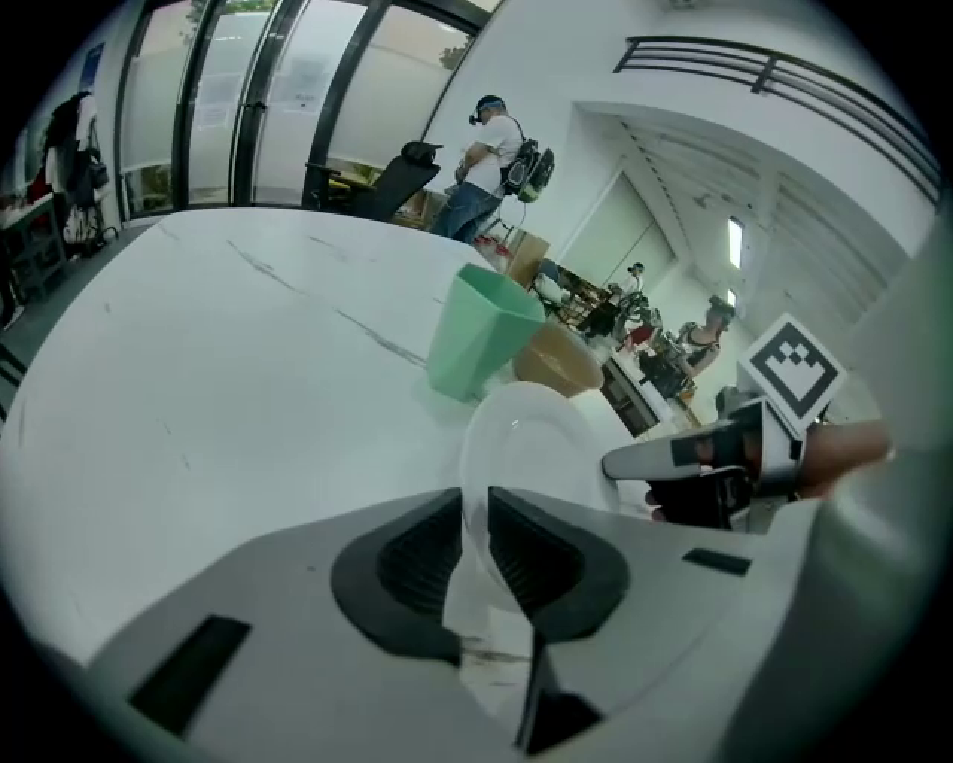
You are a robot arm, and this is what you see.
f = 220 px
Locate a tan bowl and estimate the distance from the camera (mm). Not visible? Then just say "None". Answer: (565,361), 282 millimeters
What would a ruler say the green cup is, lengthwise? In mm, please. Not visible? Then just say "None". Answer: 106
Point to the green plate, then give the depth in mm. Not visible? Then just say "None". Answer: None
